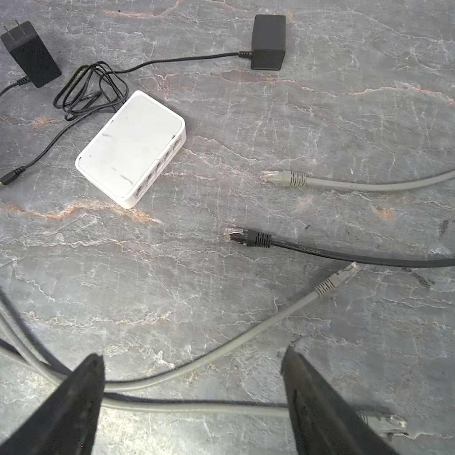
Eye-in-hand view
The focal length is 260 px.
To grasp the black adapter located at (22, 42), what opening width is needed?
Something like 34 mm.
How far away does the black adapter located at (22, 42) sit from the point where this was shot?
Close to 268 mm.
